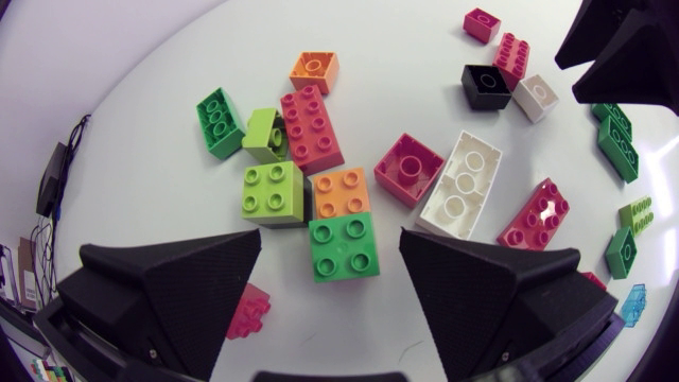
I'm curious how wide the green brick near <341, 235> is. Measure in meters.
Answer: 0.031 m
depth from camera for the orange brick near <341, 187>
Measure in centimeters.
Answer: 14.2 cm
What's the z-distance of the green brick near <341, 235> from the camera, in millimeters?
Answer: 113 mm
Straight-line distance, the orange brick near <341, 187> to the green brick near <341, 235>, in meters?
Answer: 0.036 m
